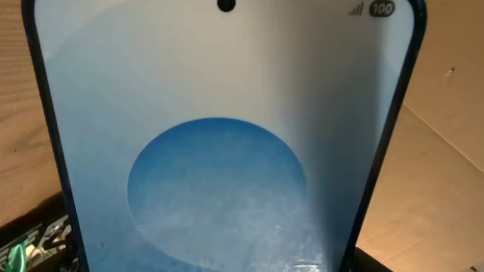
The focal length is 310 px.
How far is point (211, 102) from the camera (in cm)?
6.8
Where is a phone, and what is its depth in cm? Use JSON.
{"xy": [221, 83], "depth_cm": 6.6}
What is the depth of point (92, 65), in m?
0.064
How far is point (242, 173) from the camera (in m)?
0.076
